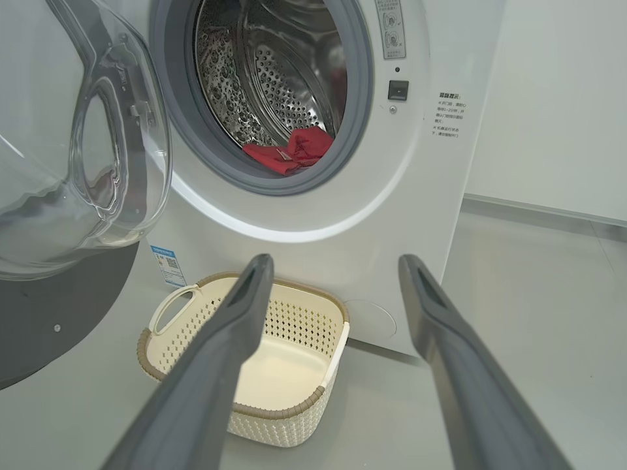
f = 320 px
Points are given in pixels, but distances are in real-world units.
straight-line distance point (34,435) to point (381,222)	58.5 cm.
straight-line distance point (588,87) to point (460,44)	62.7 cm.
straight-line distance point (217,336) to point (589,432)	62.8 cm.
